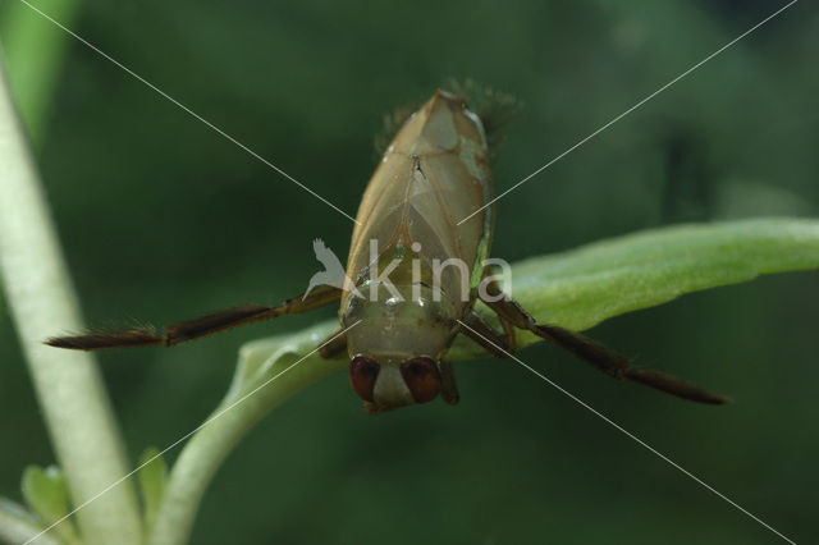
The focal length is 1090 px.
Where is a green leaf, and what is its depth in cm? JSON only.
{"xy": [151, 482], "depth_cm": 3.6}
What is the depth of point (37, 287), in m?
0.04
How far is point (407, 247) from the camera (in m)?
0.04
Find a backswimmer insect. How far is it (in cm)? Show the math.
Location: (415, 291)
Edges: (46, 342), (722, 398)
Span in the image = √((722 − 46)² + (398 − 342)²) = 678 px
Physical span ≈ 2.4 cm
Distance = focal length × physical span / span in the image = 1090 × 2.4 / 678 = 3.9 cm
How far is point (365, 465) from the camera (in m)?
0.05
